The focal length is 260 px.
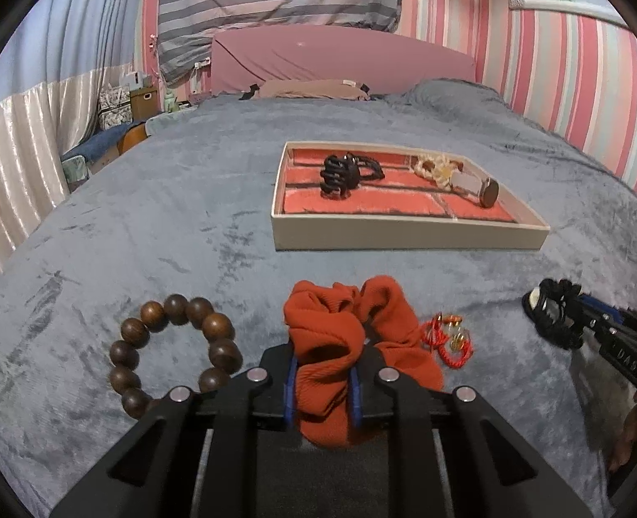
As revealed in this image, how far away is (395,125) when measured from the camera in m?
0.695

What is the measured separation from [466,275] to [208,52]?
6.703ft

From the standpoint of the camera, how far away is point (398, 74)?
1394 millimetres

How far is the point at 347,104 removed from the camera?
1.025m

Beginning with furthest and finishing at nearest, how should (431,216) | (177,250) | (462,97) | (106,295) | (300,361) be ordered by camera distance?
(462,97) > (431,216) > (177,250) > (106,295) > (300,361)

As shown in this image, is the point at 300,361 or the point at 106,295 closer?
the point at 300,361

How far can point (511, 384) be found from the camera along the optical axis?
0.120m

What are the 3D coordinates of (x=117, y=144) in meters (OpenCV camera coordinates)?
(-1.359, -0.773, 1.194)

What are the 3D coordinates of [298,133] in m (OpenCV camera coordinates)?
(-0.048, -0.293, 0.548)

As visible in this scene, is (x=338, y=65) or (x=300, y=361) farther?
(x=338, y=65)

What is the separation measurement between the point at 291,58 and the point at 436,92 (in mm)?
976

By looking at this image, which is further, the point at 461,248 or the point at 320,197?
the point at 320,197

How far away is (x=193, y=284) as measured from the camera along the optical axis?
0.609ft

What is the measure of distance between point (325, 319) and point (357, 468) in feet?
0.271

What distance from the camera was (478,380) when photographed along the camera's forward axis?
0.415ft

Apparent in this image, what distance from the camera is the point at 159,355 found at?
0.448 feet

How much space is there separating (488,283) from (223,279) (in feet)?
0.746

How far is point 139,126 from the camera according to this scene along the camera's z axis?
1.262 m

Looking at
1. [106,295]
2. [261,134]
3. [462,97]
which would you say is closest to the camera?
[106,295]

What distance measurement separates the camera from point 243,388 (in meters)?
0.069

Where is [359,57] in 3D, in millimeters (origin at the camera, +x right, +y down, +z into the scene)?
(275, -1389, 1343)

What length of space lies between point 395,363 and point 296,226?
0.138 meters

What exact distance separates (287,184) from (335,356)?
0.276 meters
